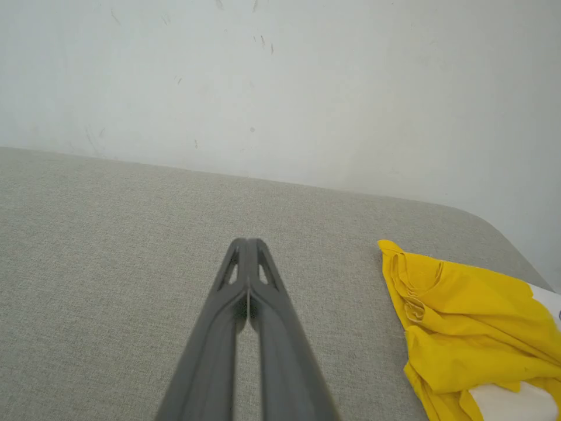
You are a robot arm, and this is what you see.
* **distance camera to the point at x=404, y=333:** 10.8 inches
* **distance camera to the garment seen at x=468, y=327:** 10.1 inches
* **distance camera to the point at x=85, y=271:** 10.5 inches
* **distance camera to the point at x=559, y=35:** 19.0 inches
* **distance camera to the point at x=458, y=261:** 15.2 inches
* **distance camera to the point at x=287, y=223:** 15.2 inches
